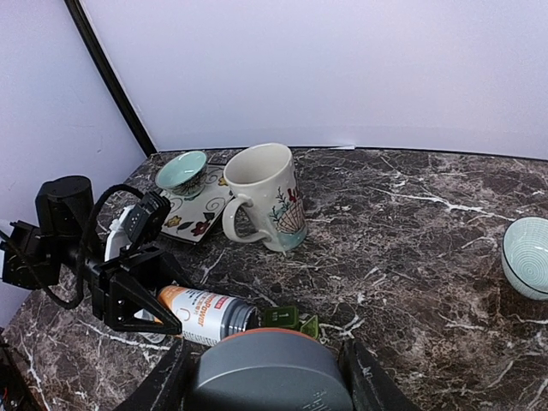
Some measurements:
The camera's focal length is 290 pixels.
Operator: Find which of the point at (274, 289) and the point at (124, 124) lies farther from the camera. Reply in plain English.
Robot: In terms of distance to the camera, between the point at (274, 289) and the point at (124, 124) the larger belongs to the point at (124, 124).
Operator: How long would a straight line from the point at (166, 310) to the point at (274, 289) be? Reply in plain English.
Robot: The Euclidean distance from the point at (166, 310) to the point at (274, 289) measures 17.0 cm.
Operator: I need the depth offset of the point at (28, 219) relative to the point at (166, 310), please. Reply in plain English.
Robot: Measured from the camera, the point at (28, 219) sits behind the point at (166, 310) by 33.3 cm.
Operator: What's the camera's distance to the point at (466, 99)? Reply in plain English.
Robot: The z-distance from the camera to the point at (466, 99) is 42.2 cm.
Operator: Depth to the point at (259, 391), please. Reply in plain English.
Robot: The distance from the camera to the point at (259, 391) comes out to 6.6 cm.
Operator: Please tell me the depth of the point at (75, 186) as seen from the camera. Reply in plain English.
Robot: From the viewpoint of this photo, the point at (75, 186) is 28.8 cm away.
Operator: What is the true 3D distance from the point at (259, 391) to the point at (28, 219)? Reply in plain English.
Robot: Measured point to point, the point at (259, 391) and the point at (28, 219) are 81.0 cm apart.
